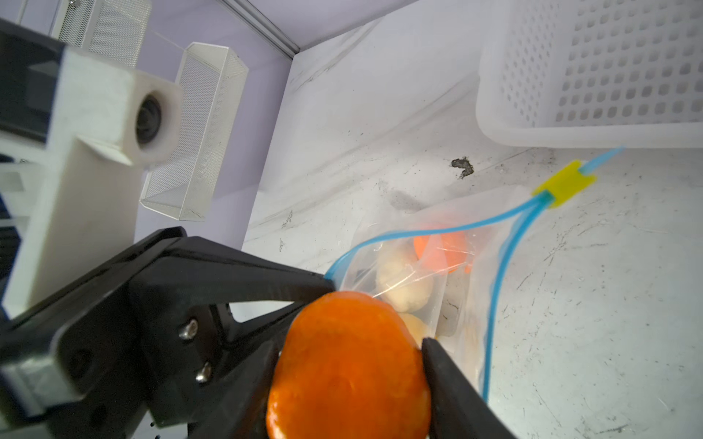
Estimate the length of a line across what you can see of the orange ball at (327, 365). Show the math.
Physical size ≈ 4.7 cm
Edge pixels: (276, 365), (422, 365)
Size in pixels = 422 - 276 = 146 px
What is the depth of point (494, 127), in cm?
20.5
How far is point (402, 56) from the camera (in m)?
0.425
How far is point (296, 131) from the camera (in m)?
0.605
